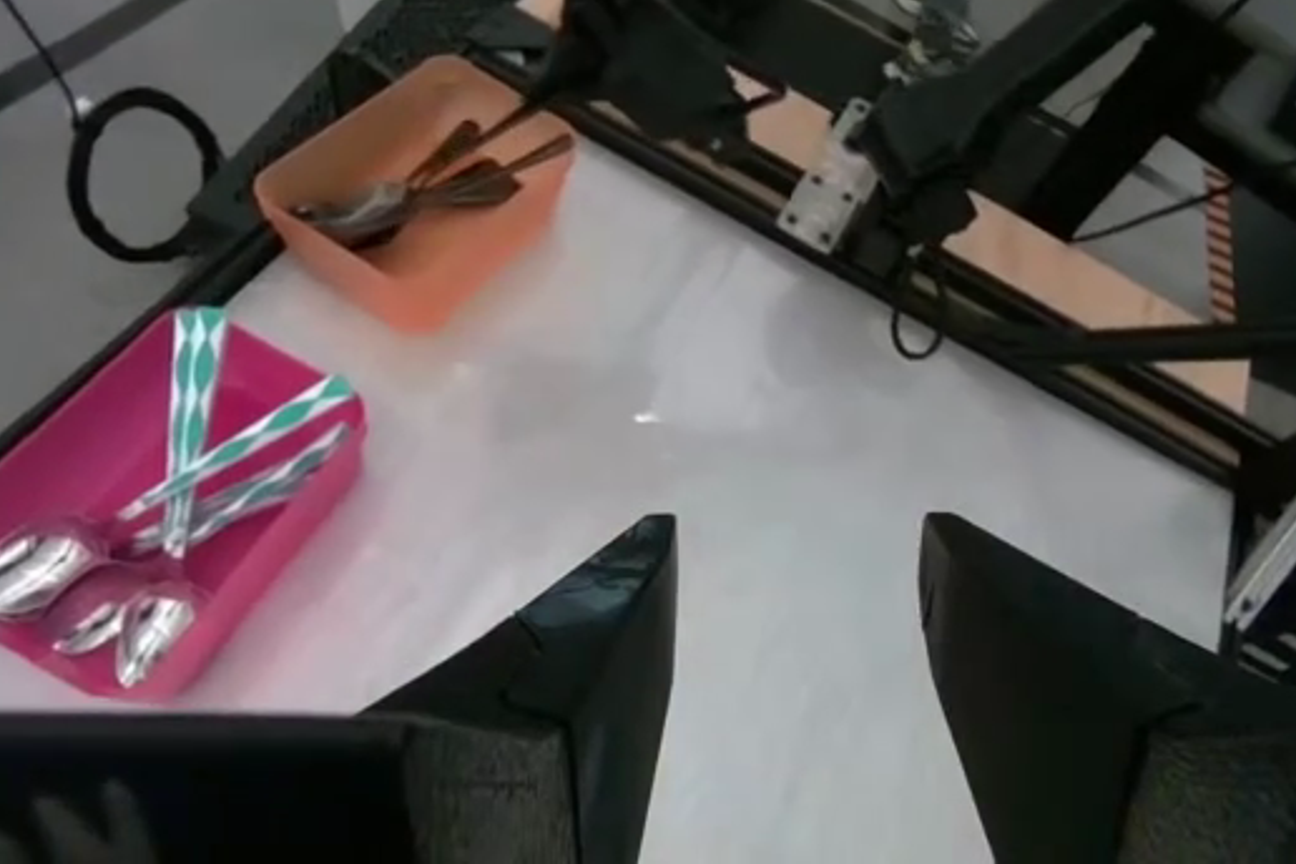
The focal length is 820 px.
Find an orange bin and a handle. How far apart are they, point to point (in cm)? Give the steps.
Orange bin: pixel (413, 277), depth: about 51.1 cm
Handle: pixel (327, 395), depth: about 42.8 cm
Difference in the image plane: about 7.8 cm
Depth difference = 51.1 - 42.8 = 8.3 cm
Straight-line distance = sqrt(difference in the image plane^2 + depth difference^2) = sqrt(7.8^2 + 8.3^2) = 11.4 cm
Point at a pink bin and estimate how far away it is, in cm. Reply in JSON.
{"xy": [76, 470], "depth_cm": 43.0}
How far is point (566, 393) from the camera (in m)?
0.558
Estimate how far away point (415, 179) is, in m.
0.597
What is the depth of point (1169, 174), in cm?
91.6
